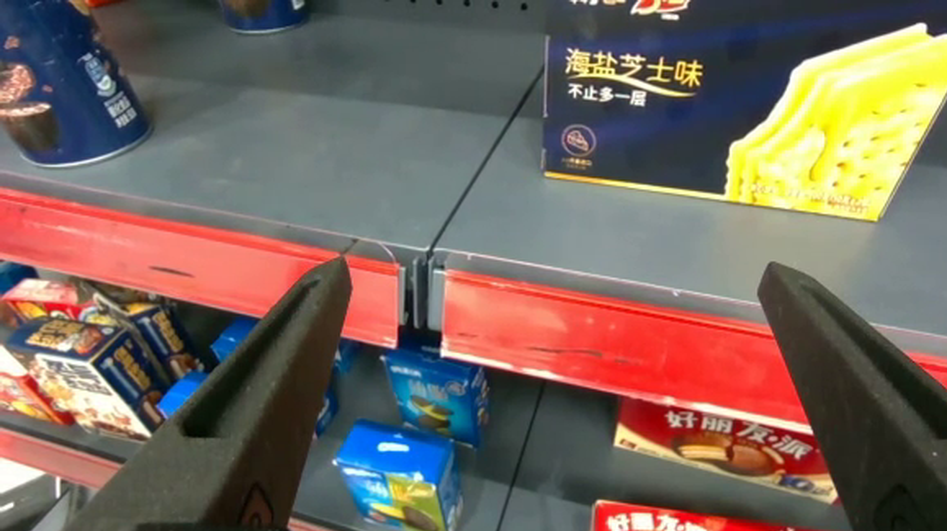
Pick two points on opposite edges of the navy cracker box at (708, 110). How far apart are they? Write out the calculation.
Actual size ≈ 17.7 cm
Endpoints: (545, 110), (938, 110)
Size in the image = 938 − 545 = 393 px
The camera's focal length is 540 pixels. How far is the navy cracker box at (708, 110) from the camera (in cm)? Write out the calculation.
Distance from the camera = focal length × actual size / size in the image = 540 × 17.7 / 393 = 24.3 cm
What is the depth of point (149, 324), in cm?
59.9
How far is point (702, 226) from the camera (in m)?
0.269
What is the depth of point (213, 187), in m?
0.291
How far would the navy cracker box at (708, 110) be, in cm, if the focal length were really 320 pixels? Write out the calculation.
Distance from the camera = focal length × actual size / size in the image = 320 × 17.7 / 393 = 14.4 cm
